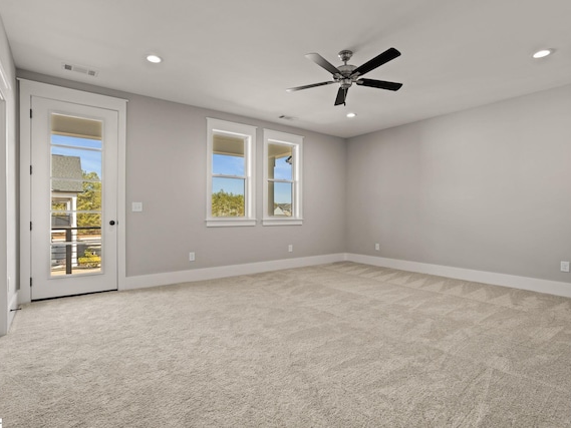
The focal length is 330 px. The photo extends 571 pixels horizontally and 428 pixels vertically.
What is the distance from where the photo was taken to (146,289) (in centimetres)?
459

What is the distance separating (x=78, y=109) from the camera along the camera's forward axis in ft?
14.0

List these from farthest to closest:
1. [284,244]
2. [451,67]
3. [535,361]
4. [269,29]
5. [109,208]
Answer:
[284,244]
[109,208]
[451,67]
[269,29]
[535,361]

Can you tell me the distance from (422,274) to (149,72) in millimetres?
5075

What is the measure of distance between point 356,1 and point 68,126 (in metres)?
3.75

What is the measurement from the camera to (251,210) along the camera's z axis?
230 inches

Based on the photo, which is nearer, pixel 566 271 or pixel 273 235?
pixel 566 271

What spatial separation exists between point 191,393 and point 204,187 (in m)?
3.74

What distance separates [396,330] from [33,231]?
4.23 metres

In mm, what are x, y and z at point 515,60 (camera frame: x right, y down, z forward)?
(2479, -1654, 3471)

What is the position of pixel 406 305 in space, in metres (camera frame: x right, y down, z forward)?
(1.40, 1.05, 3.74)

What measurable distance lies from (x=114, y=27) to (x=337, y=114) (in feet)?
11.5

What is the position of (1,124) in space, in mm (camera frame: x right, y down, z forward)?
(-2424, -763, 2873)

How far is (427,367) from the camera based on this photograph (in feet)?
7.28

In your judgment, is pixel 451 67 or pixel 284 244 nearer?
pixel 451 67

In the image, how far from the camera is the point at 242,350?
2541 millimetres

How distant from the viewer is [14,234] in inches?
146

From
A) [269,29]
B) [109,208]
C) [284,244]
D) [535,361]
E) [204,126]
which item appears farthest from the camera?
[284,244]

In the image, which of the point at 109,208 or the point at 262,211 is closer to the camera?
the point at 109,208

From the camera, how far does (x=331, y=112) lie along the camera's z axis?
5.43 metres

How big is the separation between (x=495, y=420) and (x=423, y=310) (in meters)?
1.94

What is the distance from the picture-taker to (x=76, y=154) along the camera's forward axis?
426 cm

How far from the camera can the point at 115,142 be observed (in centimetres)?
450
